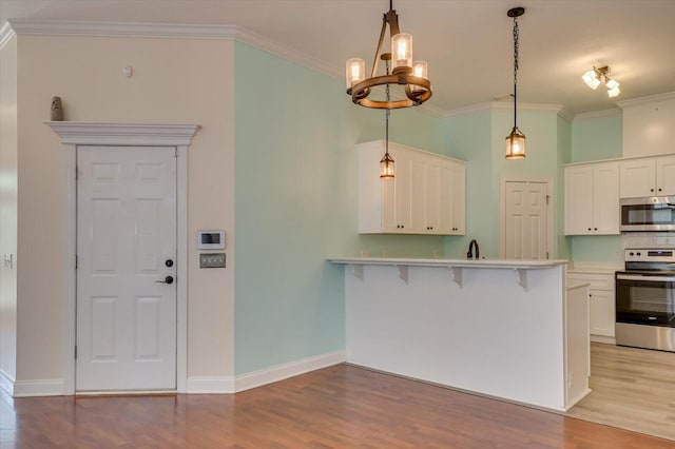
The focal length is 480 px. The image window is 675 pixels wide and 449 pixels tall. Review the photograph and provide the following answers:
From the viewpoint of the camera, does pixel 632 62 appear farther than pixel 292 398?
Yes

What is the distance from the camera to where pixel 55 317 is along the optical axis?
4039 millimetres

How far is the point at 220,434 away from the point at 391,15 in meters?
2.94

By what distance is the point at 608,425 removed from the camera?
11.2 ft

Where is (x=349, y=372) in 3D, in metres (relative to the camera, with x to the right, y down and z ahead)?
(0.12, 1.48, 4.76)

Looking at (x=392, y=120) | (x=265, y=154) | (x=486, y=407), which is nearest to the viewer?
(x=486, y=407)

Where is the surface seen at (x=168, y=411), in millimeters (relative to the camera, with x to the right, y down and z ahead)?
(-1314, 1453, 3689)

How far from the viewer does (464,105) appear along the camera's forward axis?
6.48 m

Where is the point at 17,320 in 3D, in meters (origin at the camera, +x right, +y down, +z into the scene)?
(-2.71, 0.82, 4.02)

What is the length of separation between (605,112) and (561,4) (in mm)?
3582

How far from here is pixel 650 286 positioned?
571 cm

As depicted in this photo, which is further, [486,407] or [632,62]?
[632,62]

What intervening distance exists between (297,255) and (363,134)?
169 centimetres

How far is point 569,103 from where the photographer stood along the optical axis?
641cm

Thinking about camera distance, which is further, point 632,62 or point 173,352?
point 632,62

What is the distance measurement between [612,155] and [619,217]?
3.37 ft

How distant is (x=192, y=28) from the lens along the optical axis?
13.7ft

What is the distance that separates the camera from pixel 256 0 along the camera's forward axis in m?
3.72

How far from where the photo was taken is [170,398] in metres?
3.98

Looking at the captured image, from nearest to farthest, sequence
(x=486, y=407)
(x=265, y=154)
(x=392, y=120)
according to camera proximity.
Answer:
1. (x=486, y=407)
2. (x=265, y=154)
3. (x=392, y=120)

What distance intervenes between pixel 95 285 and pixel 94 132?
1.31m

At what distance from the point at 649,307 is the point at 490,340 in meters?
2.92

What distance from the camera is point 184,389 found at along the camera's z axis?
4098 mm
